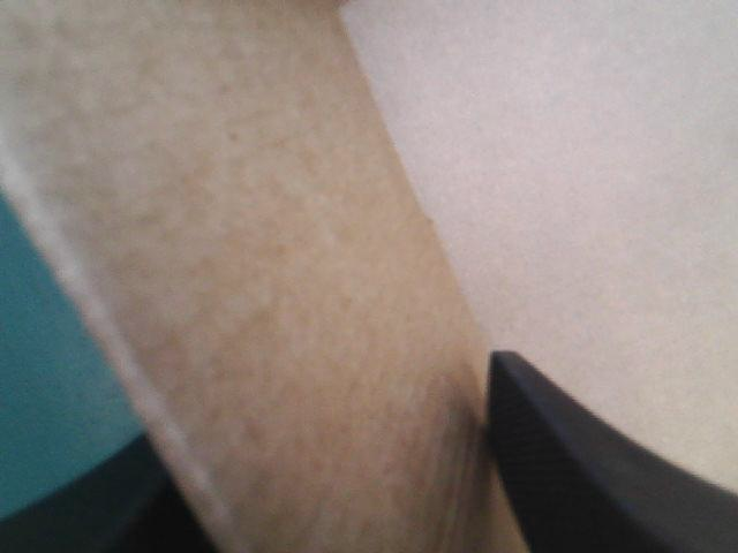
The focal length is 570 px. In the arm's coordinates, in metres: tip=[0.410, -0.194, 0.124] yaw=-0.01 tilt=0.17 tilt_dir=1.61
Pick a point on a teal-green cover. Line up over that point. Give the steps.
Teal-green cover: at (46, 381)
Going straight down, the gripper lands at: (370, 327)
Error right in the image ≈ -0.096 m
Error up in the image ≈ -0.014 m
Image right, in the arm's axes = (cos(yaw), sin(yaw)) = (cos(-0.01), sin(-0.01)) = (1.000, -0.010)
Image up, in the arm's axes = (-sin(yaw), cos(yaw)) = (0.010, 1.000)
Move = error right * image right + error up * image up = -0.096 * (1.000, -0.010) + (-0.014) * (0.010, 1.000) = (-0.096, -0.013) m
Goal = tip + move = (0.410, -0.194) + (-0.096, -0.013) = (0.314, -0.207) m
Length of the move = sqrt((-0.096)^2 + (-0.013)^2) = 0.097 m
Lined up to begin with (within 0.02 m)? 0.097 >= 0.02, so no
